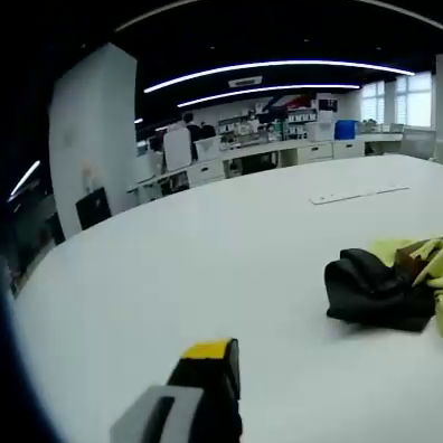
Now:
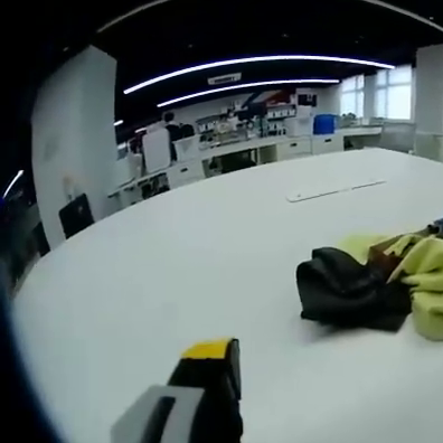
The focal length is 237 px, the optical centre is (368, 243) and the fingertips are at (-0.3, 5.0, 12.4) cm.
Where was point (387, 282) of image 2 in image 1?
[413, 284]
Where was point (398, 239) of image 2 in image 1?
[424, 244]
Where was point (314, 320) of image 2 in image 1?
[340, 319]
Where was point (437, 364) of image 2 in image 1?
out of view
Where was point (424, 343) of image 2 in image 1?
out of view
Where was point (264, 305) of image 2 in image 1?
[288, 304]
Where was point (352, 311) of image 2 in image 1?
[378, 311]
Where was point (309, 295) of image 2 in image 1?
[337, 294]
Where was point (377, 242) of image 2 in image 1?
[403, 245]
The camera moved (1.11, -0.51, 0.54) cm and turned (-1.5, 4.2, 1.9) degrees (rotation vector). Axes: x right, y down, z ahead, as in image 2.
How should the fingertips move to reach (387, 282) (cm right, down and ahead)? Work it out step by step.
Same point in image 1: (413, 284)
Lens distortion: small
Without the rotation = (413, 284) rotated by (1.5, -4.2, -1.9) degrees = (396, 276)
Disparity in x = 396 - 387 = 9 px, too small to triangulate
Depth by eye: about 26.8 cm
Right of the camera = (x - centre x) * depth / focal length = (387 - 368) * 26.8 / 237 = 2.1 cm
Down from the camera = (y - centre y) * depth / focal length = (282 - 243) * 26.8 / 237 = 4.4 cm
Offset = (right, down, depth) - fingertips = (2.1, 4.4, 26.8) - (-0.3, 5.0, 12.4) = (2.4, -0.6, 14.4) cm
Would the fingertips close on that exact spot? no
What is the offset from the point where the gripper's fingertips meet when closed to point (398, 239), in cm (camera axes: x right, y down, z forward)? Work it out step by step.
Same point in image 1: (424, 244)
Lens distortion: small
Without the rotation = (424, 244) rotated by (1.5, -4.2, -1.9) degrees = (406, 236)
Disparity in x = 406 - 398 = 8 px, too small to triangulate
Depth by eye: about 31.3 cm
Right of the camera = (x - centre x) * depth / focal length = (398 - 368) * 31.3 / 237 = 4.0 cm
Down from the camera = (y - centre y) * depth / focal length = (239 - 243) * 31.3 / 237 = -0.5 cm
Offset = (right, down, depth) - fingertips = (4.0, -0.5, 31.3) - (-0.3, 5.0, 12.4) = (4.3, -5.5, 18.9) cm
Would the fingertips close on that exact spot? no
